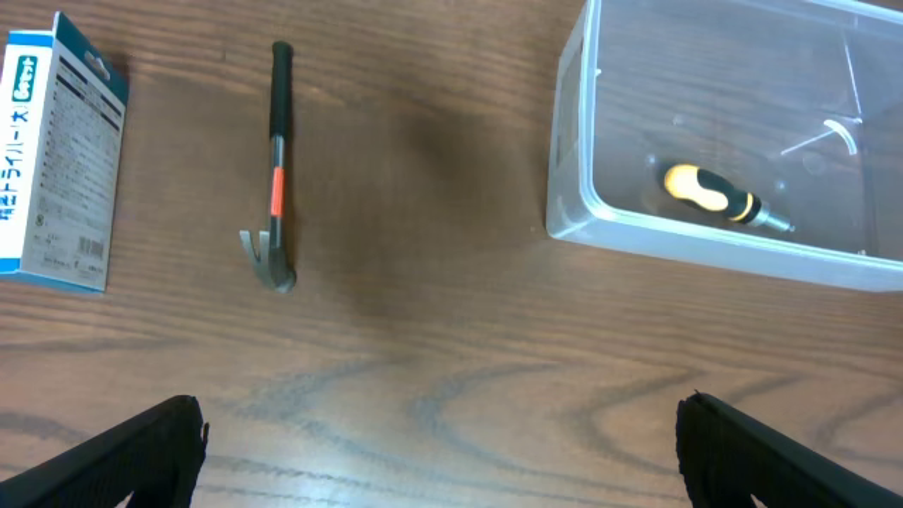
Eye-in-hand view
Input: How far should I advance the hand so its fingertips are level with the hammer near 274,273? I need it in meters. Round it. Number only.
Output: 0.19
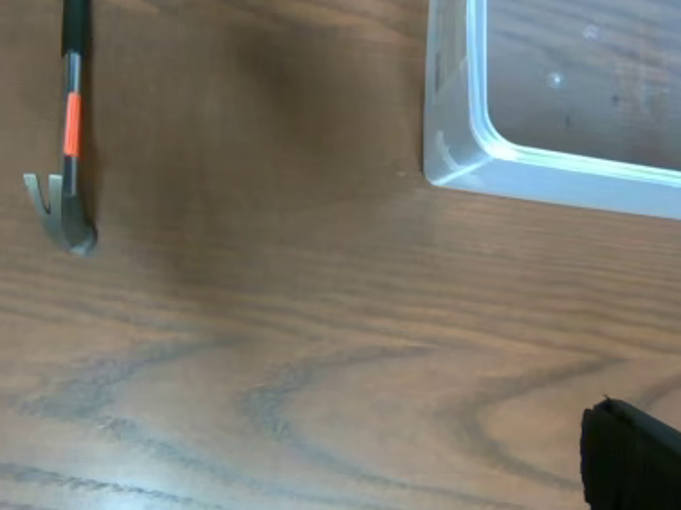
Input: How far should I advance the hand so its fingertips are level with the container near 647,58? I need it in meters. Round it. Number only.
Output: 0.32
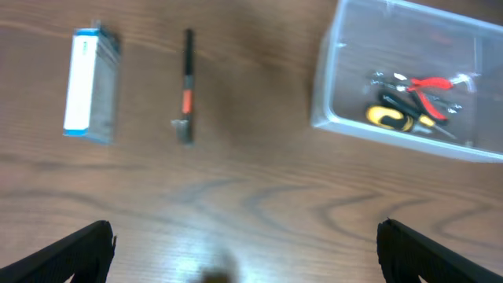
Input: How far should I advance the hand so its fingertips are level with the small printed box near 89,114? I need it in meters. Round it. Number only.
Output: 0.22
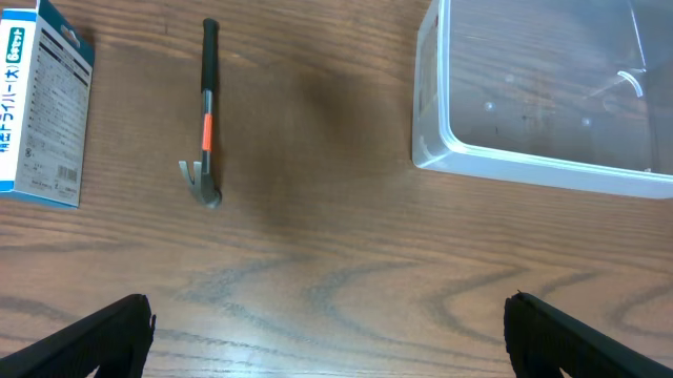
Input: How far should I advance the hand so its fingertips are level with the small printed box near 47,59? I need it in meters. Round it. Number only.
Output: 0.20
